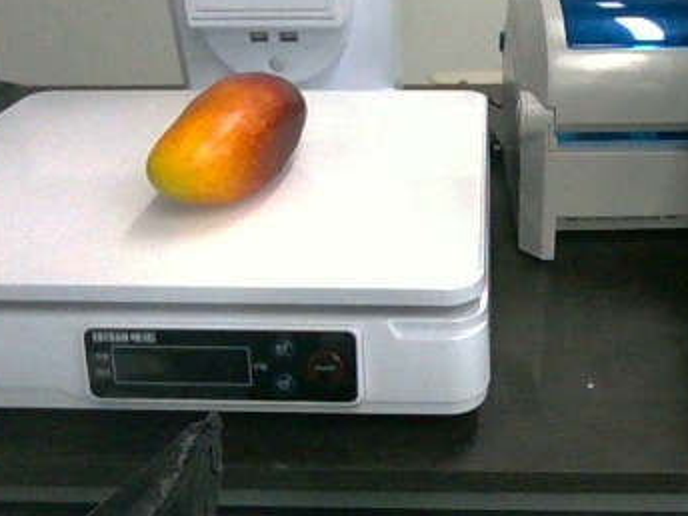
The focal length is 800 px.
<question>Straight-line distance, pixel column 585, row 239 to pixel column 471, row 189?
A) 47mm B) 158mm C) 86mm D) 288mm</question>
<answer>B</answer>
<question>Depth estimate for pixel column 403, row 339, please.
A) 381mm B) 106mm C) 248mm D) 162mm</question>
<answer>A</answer>
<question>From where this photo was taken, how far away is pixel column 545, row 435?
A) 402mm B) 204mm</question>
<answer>A</answer>
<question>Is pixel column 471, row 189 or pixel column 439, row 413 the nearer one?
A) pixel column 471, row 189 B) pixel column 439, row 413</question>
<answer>B</answer>
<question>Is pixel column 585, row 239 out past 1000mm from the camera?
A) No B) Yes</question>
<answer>A</answer>
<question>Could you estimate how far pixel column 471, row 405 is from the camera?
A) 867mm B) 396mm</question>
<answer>B</answer>
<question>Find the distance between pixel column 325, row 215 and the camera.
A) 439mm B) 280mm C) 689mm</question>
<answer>A</answer>
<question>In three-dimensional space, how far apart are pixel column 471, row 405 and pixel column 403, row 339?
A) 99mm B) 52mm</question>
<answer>B</answer>
